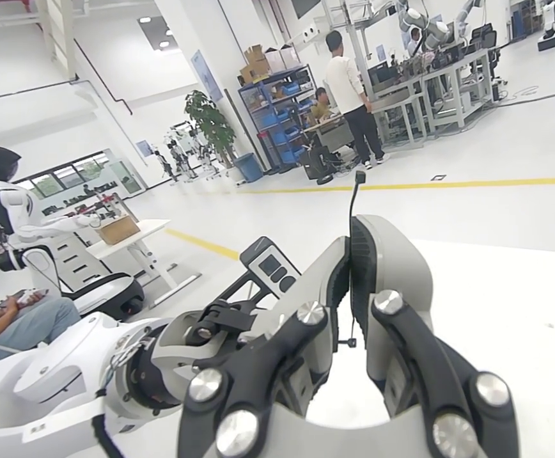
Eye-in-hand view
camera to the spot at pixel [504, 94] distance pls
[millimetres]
3551 millimetres.

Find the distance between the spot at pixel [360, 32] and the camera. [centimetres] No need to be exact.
451 centimetres.

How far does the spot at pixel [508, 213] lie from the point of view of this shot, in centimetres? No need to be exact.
159 centimetres.

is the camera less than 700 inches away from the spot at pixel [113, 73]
Yep.

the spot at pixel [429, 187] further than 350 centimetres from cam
Nope.

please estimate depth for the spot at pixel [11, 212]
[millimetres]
2469 millimetres.

